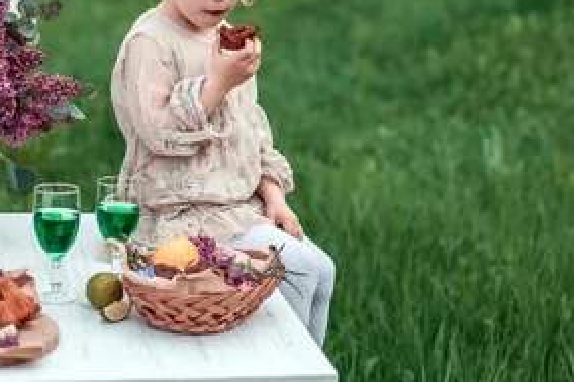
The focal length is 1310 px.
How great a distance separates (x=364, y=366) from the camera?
397cm

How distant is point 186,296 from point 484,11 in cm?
652

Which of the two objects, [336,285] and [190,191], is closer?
[190,191]

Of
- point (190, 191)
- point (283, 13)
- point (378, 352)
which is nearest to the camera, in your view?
point (190, 191)

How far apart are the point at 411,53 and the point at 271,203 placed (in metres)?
5.16

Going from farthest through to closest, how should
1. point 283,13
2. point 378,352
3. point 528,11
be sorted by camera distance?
1. point 283,13
2. point 528,11
3. point 378,352

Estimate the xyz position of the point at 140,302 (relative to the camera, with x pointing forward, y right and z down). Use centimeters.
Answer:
(267, -30, 23)

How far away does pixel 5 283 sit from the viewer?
257cm

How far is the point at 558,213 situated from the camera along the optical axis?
5482 millimetres

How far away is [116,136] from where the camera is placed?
692cm

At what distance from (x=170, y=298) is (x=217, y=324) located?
0.38ft

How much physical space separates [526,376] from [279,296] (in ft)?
3.70

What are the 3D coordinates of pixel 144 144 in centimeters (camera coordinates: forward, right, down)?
(330, -36, -12)

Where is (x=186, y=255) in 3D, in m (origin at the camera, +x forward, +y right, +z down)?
(2.71, -0.21, 0.13)

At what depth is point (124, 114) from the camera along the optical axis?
3.31 metres

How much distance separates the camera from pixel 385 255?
494 centimetres

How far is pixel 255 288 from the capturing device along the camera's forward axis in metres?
2.66

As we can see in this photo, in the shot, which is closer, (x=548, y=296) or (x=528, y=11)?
(x=548, y=296)

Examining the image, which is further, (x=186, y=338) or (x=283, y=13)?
(x=283, y=13)

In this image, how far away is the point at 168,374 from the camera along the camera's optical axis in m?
2.45

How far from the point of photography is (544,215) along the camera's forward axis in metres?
5.33

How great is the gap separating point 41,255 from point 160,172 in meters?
0.36

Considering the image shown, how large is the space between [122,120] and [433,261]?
1956mm
